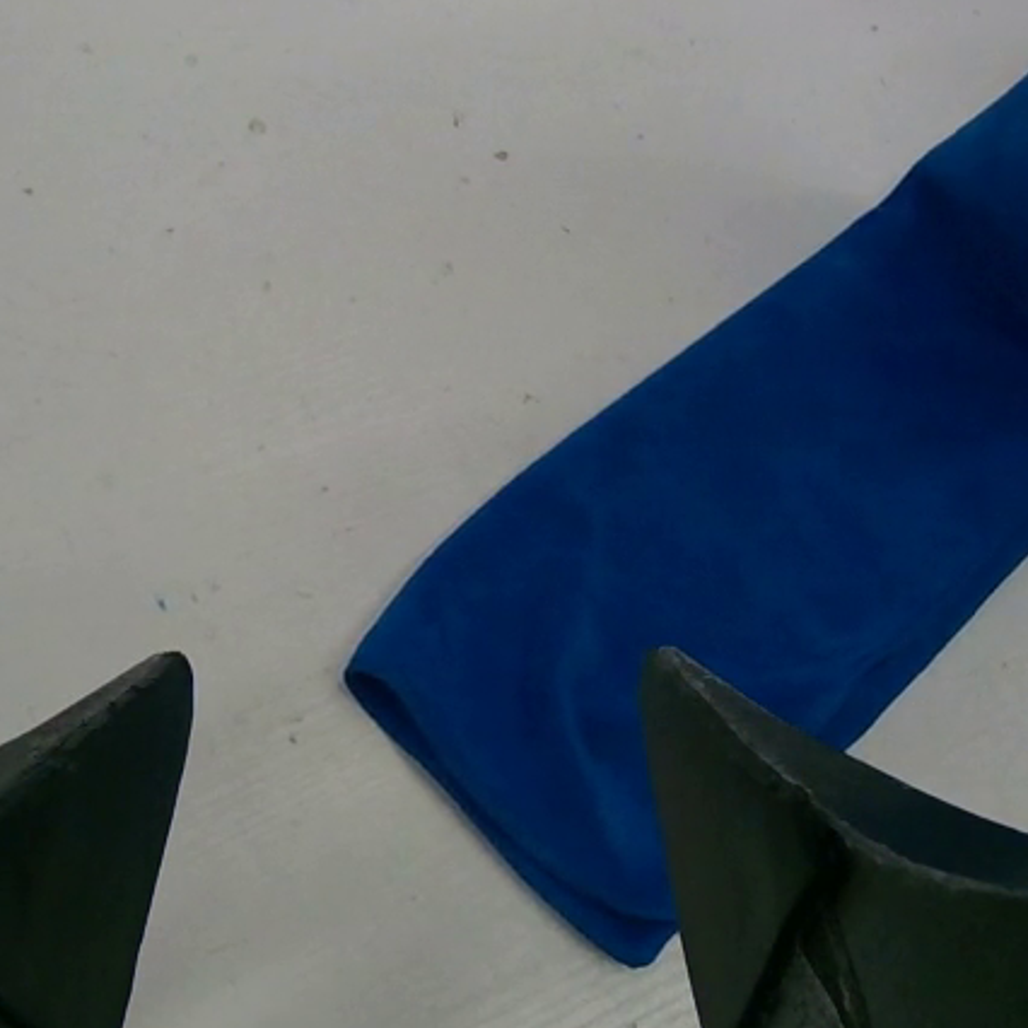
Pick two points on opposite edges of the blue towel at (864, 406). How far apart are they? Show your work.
Physical span ≈ 15.2 cm
Edges: (759, 298), (1017, 562)
Span in pixels = √((1017 - 759)² + (562 - 298)²) = 369 px
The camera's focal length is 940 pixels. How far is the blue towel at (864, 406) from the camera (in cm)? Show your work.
Distance = focal length · physical span / span in pixels = 940 · 15.2 / 369 = 38.7 cm
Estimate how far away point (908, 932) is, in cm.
6.3
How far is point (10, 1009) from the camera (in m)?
0.086
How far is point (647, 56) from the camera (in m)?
0.466
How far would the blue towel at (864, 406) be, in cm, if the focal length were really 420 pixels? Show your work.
Distance = focal length · physical span / span in pixels = 420 · 15.2 / 369 = 17.3 cm
